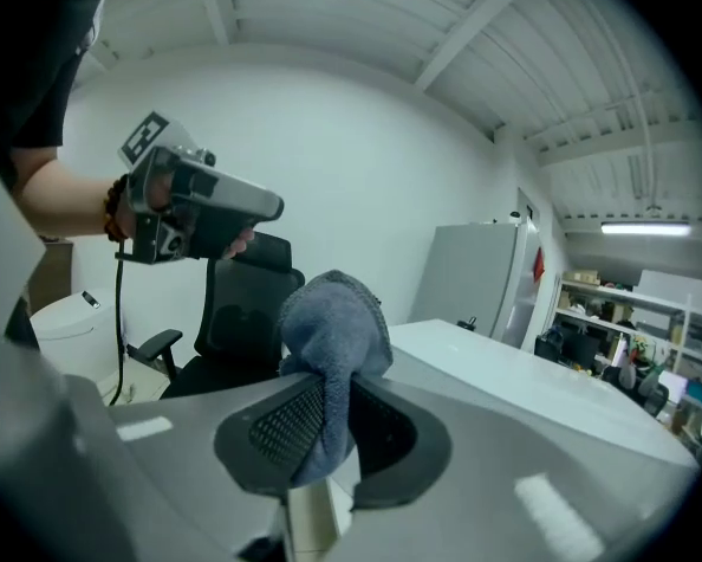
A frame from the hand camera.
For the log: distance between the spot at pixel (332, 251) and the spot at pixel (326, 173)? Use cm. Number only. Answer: 47.7
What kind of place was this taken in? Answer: an indoor workspace or lab
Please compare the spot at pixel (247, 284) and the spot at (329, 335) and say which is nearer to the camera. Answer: spot at (329, 335)
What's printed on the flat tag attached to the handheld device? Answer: It has a black-and-white square marker pattern, like a fiducial tag.
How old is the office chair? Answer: The photo can't tell me the chair's age.
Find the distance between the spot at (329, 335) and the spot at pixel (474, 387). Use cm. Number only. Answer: 12.9
